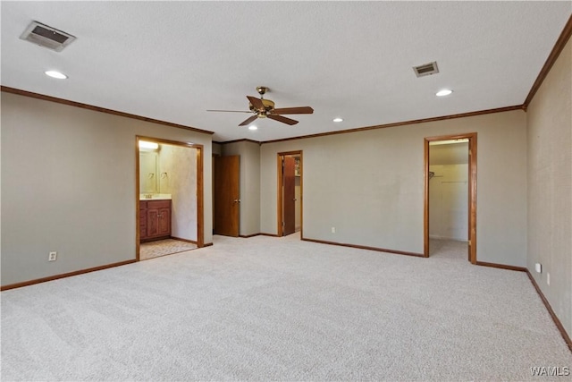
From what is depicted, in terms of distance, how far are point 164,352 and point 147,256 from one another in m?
3.30

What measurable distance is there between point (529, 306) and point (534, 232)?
1068mm

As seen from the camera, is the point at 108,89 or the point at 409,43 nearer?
the point at 409,43

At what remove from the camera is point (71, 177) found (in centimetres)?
385

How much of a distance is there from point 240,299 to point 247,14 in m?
2.62

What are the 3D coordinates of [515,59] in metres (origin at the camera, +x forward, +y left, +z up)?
(2.53, -2.09, 1.20)

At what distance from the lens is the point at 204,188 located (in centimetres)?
570

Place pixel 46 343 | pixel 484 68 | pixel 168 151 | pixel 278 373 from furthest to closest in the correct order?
pixel 168 151 → pixel 484 68 → pixel 46 343 → pixel 278 373

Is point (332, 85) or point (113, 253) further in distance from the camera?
point (113, 253)

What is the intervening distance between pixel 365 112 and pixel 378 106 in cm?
34

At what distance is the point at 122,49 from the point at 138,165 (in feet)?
8.47

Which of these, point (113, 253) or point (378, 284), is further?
point (113, 253)

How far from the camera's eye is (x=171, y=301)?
2.92 meters

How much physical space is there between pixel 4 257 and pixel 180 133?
3000mm

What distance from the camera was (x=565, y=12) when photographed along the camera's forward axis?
1838 millimetres

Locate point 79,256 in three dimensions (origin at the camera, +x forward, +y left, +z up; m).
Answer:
(3.90, 2.90, -0.92)

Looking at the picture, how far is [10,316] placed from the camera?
102 inches

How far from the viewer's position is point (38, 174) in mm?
3547

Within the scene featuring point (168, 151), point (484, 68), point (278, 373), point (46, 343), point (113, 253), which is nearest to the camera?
point (278, 373)

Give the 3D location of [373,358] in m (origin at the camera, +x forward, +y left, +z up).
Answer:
(1.95, -0.61, -1.18)

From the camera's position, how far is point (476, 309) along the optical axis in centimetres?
272

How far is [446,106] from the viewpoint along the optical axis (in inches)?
156

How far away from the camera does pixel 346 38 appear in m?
2.16
